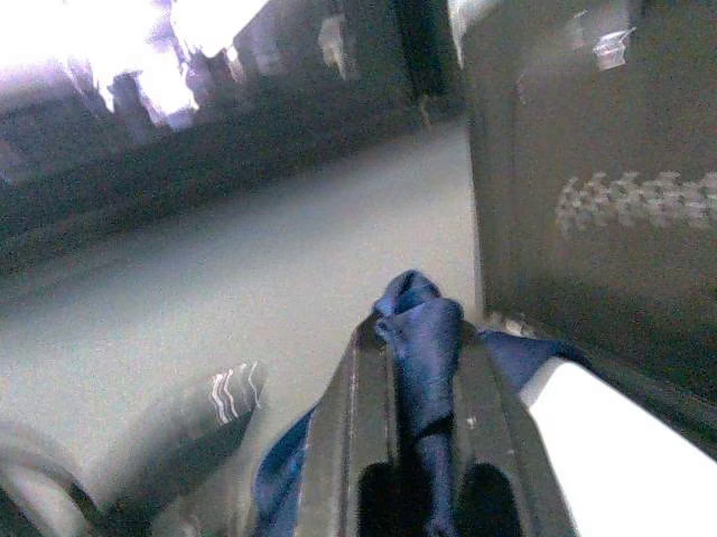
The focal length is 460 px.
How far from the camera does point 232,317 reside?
53.3cm

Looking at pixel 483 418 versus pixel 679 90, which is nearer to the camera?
pixel 483 418

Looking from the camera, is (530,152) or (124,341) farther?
(124,341)

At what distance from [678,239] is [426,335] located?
0.254 metres

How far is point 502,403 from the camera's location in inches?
2.92

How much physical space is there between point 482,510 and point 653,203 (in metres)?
0.266

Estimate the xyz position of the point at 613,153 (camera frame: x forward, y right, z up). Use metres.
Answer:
(0.275, 0.155, 0.067)

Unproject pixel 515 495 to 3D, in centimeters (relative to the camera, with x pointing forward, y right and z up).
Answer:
(6.3, 2.2, -3.2)

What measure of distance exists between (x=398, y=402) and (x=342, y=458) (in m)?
0.016

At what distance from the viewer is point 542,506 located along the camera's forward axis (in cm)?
6.1

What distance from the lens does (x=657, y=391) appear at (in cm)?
32.8

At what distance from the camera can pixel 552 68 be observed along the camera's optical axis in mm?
284

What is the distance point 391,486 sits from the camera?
6.7 cm

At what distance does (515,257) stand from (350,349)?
335mm

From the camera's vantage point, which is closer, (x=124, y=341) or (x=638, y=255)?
(x=638, y=255)

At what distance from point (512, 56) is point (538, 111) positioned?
0.135 feet

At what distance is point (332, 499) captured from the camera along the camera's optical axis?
0.206ft

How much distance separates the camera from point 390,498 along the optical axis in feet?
0.221

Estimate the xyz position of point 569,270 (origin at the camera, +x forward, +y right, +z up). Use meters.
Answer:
(0.351, 0.164, -0.006)

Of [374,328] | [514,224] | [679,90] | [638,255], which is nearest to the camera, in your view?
[374,328]

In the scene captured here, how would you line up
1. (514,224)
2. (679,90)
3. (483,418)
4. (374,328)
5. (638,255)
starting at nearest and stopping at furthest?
1. (483,418)
2. (374,328)
3. (679,90)
4. (638,255)
5. (514,224)

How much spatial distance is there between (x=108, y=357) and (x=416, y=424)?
510 millimetres

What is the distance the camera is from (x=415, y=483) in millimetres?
74
